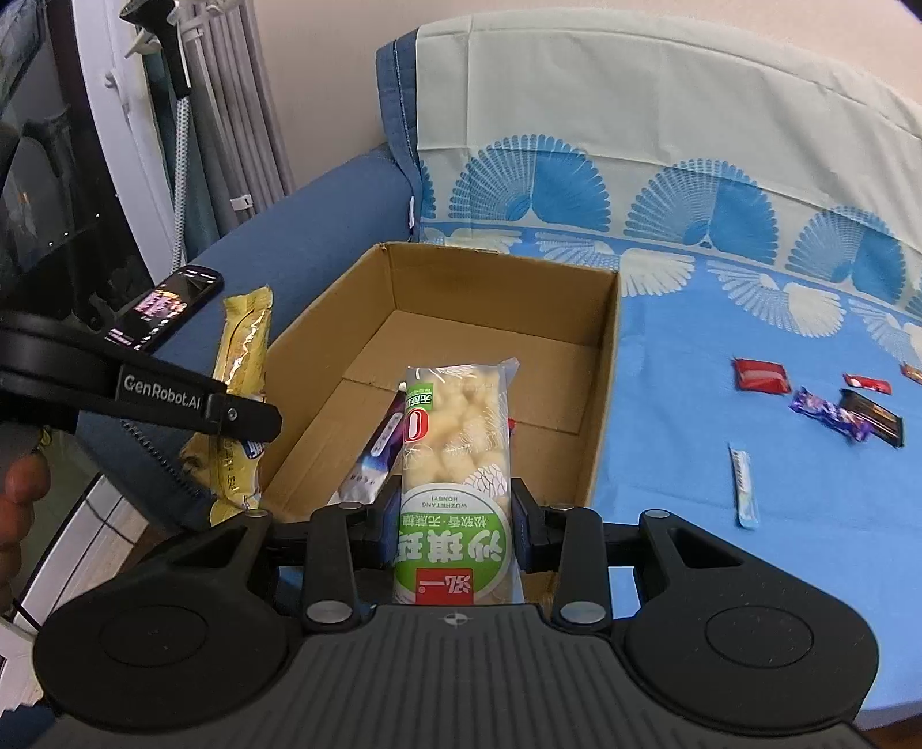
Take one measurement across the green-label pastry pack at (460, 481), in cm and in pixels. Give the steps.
Real size ≈ 3.2 cm
Edge pixels: (402, 483), (510, 481)
Size in the image = √((510 - 402)² + (483 - 481)²) = 108 px
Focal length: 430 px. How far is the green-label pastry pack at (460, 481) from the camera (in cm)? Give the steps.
Depth = focal length × real size / size in the image = 430 × 3.2 / 108 = 12.7 cm
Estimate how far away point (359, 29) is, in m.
0.682
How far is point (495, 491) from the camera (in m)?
0.125
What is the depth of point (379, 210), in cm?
61.3
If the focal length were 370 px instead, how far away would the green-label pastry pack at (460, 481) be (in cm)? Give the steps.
Depth = focal length × real size / size in the image = 370 × 3.2 / 108 = 11.0 cm
